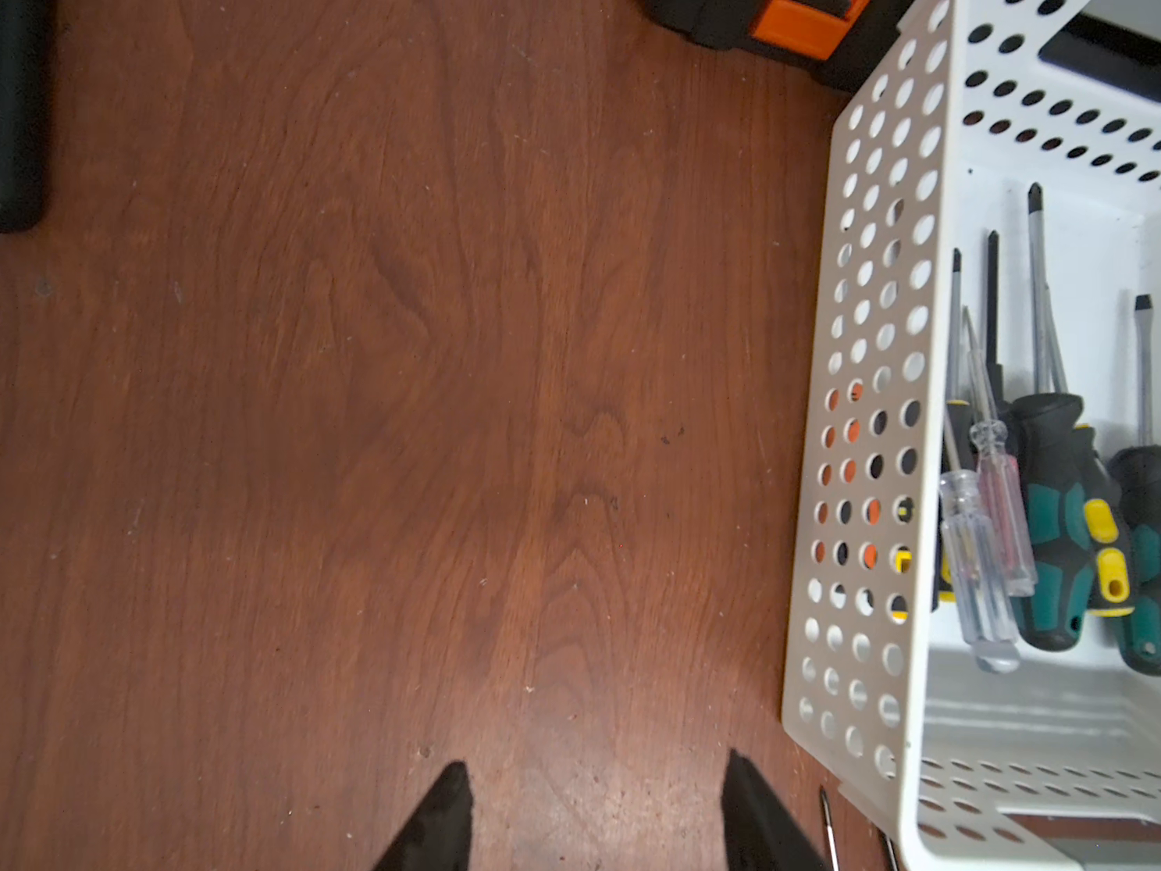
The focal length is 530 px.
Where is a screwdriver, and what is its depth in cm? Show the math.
Location: (1147, 467)
Endpoints: (1139, 295), (1160, 675)
Apparent size = sqrt((1160 - 1139)^2 + (675 - 295)^2) = 381 px
Real size: about 17.7 cm
Depth = focal length * real size / apparent size = 530 * 17.7 / 381 = 24.6 cm
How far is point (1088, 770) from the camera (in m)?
0.239
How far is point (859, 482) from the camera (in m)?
0.194
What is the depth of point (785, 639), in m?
0.234
